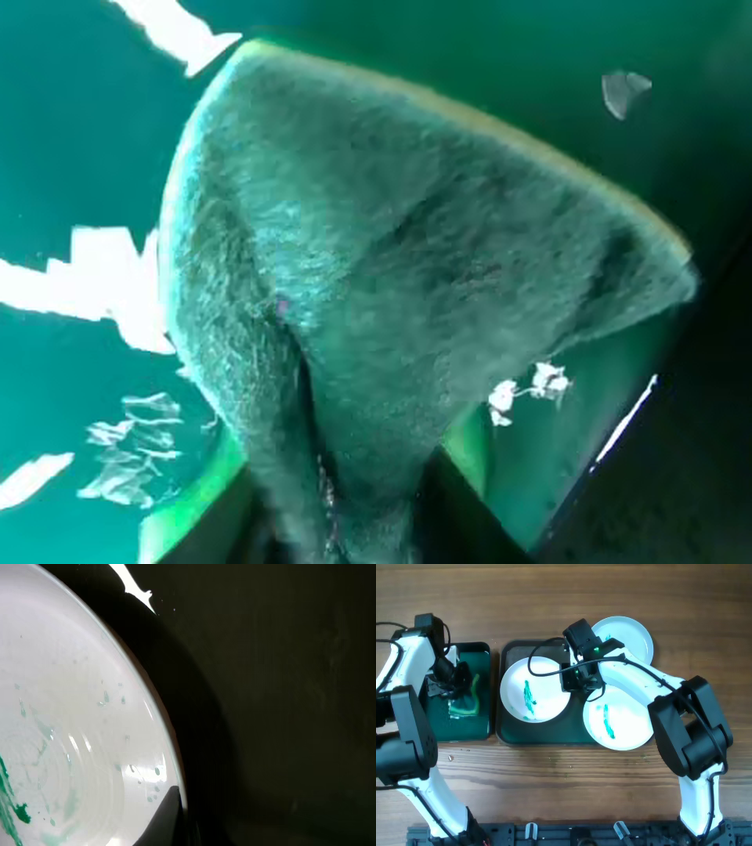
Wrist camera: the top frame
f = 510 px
Q: Distance between the surface at (24, 312) and the green sponge at (398, 268) please
(Unit: centimeters)
A: 7.3 centimeters.
Q: Distance between the surface at (665, 201) and the surface at (43, 165) please
(Unit: centimeters)
A: 10.6 centimeters.
Q: Distance between the surface at (41, 535) and the surface at (660, 536) please
(Unit: centimeters)
A: 14.4 centimeters.
Q: Distance between the surface at (496, 110) and the surface at (708, 85) please
(Unit: centimeters)
A: 3.5 centimeters.
Q: camera to the green sponge at (398, 268) distance pls
(Unit: centimeters)
A: 6.8 centimeters.
Q: Guess how far the surface at (496, 110) is from the lens. (Unit: centimeters)
A: 8.2 centimeters.
